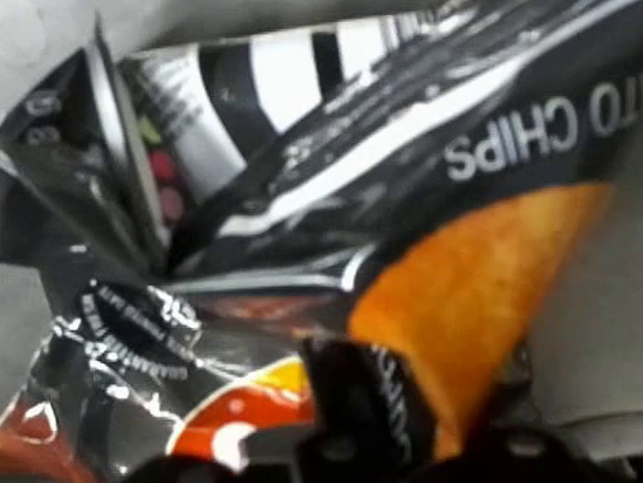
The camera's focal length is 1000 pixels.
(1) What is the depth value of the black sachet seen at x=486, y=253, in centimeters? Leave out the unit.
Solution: 13.3
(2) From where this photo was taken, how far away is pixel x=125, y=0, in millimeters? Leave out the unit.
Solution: 174
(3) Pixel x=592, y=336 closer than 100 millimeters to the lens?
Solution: No.
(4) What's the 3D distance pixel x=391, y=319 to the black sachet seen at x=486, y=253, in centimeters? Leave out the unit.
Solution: 1.5
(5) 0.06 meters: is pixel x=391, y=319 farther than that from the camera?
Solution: Yes.
